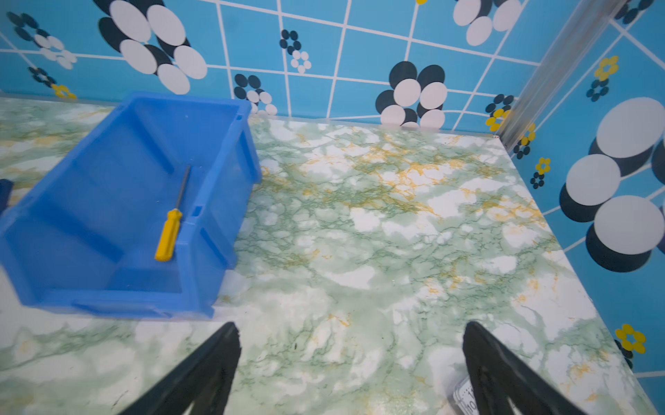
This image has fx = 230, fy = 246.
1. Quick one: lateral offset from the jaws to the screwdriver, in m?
left by 0.215 m
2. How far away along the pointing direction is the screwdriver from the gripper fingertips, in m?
0.191 m
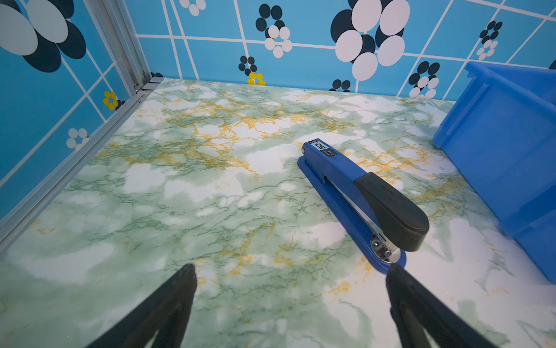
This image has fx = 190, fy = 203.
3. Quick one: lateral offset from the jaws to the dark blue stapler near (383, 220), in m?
right by 0.080 m
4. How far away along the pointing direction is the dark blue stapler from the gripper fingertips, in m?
0.062 m
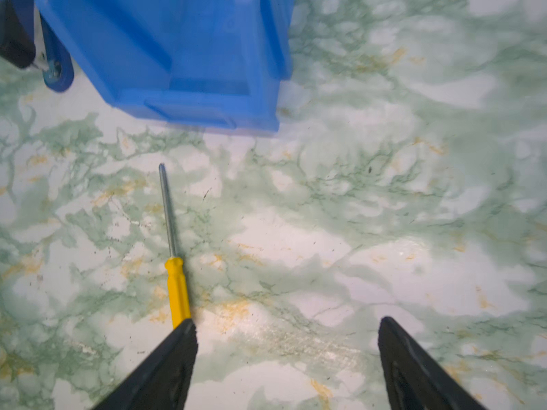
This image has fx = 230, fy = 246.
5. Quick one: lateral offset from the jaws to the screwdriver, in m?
left by 0.094 m
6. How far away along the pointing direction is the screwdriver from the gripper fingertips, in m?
0.096 m
